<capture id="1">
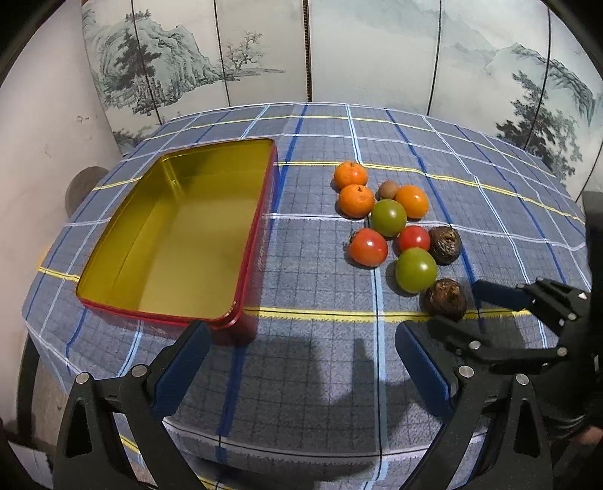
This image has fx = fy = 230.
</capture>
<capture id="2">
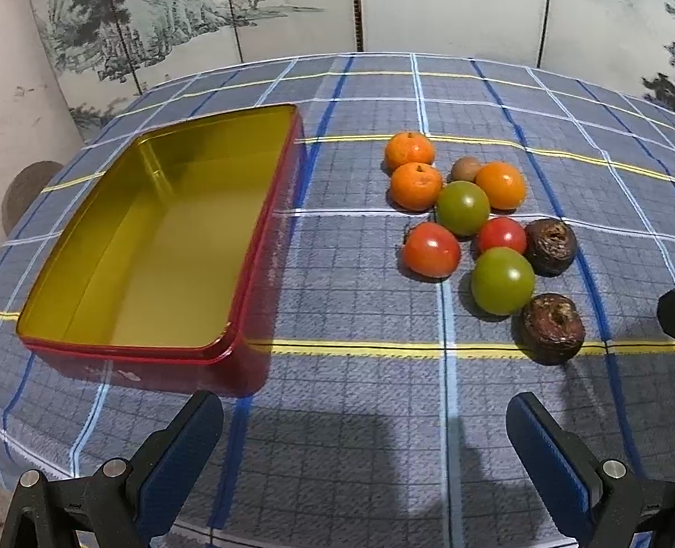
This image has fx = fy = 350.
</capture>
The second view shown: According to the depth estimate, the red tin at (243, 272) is 15.7 cm from the camera.
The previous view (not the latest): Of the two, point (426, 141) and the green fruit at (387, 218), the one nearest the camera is the green fruit at (387, 218).
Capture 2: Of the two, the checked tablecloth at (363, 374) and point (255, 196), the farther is point (255, 196).
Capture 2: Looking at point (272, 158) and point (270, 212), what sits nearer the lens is point (270, 212).
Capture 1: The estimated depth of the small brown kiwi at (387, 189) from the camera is 24.1 cm.
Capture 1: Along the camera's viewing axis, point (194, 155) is 27.4 cm out.
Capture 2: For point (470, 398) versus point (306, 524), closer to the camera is point (306, 524).
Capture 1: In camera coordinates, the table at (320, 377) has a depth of 14.6 cm.
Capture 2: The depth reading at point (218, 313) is 20.5 cm.
